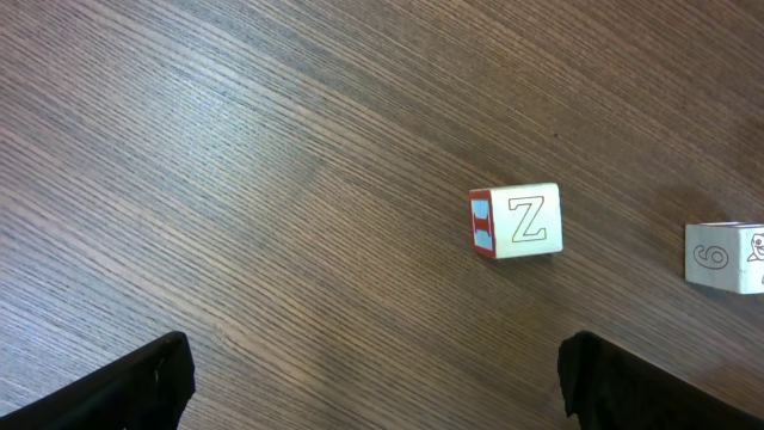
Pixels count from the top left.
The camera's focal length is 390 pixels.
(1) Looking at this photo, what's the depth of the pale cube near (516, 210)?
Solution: 6.4 inches.
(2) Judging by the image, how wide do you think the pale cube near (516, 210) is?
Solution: 1.5 inches.
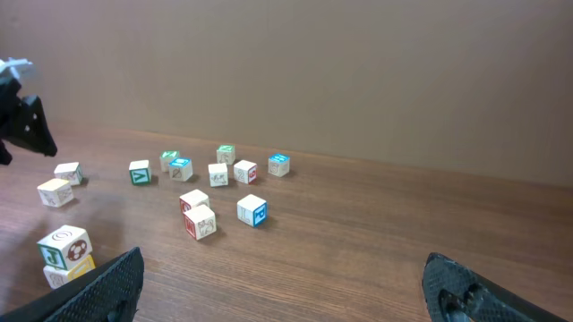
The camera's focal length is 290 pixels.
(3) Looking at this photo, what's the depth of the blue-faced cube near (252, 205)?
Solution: 15.7 inches.
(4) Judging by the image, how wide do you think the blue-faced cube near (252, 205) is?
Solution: 1.8 inches.
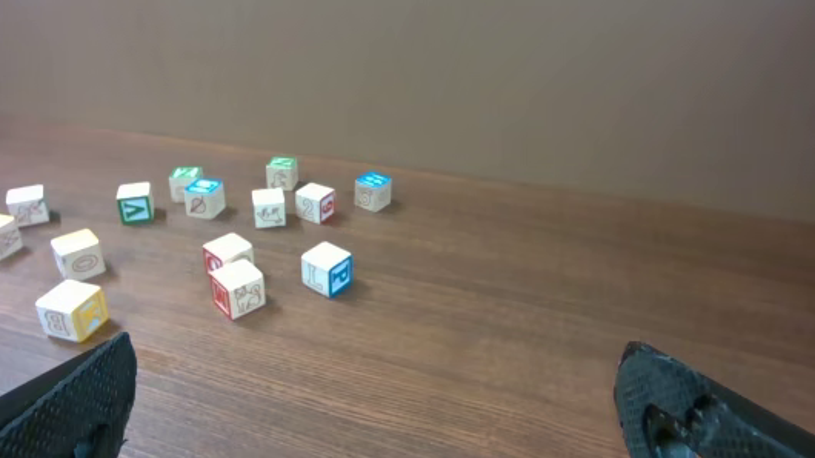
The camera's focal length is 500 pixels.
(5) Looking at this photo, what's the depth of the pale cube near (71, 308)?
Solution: 13.3 inches.
